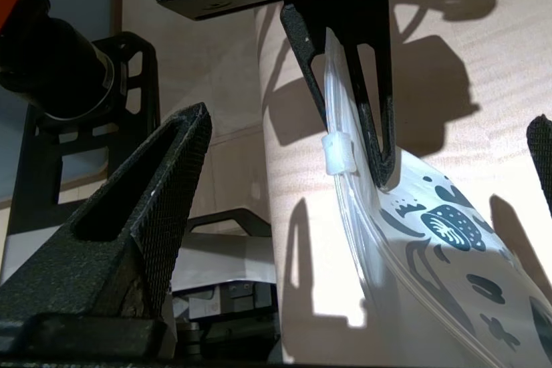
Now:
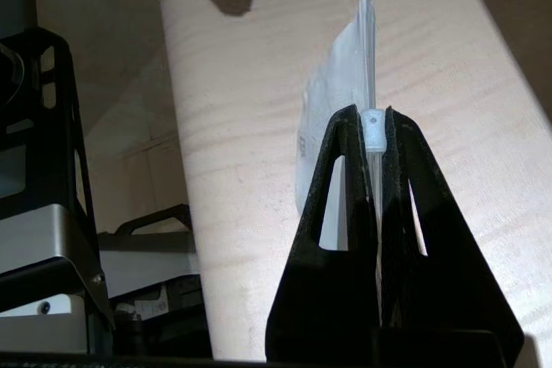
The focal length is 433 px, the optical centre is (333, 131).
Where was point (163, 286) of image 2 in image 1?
[217, 287]
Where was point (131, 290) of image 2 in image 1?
[188, 287]
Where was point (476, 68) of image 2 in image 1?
out of view
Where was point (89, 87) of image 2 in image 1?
[162, 80]
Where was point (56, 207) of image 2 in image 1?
hidden
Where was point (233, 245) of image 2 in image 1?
[321, 307]
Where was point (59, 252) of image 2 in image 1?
hidden
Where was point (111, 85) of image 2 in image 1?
[183, 80]
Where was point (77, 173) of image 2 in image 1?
hidden
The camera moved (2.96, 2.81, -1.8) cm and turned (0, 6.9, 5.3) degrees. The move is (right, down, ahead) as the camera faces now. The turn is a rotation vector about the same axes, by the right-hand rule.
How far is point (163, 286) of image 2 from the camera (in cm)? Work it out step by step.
Match in image 1: (217, 287)
Lens distortion: small
Corrected for the turn = (217, 287) rotated by (0, -6.9, -5.3) degrees = (175, 306)
Shift in y = 306 − 286 = 20 px
Pixels from centre = 306 − 131 = 175 px
Depth = (focal length × move down − pixels from centre × move ahead) ÷ shift = (433 × 2.81 − 175 × (-1.8)) ÷ 20 = (1216.73 − (-315)) ÷ 20 = 1531.73 ÷ 20 = 76.6 cm
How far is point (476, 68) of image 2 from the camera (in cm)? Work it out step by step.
Match in image 1: out of view, so can't triangulate
Depth by eye ≈ 24.8 cm
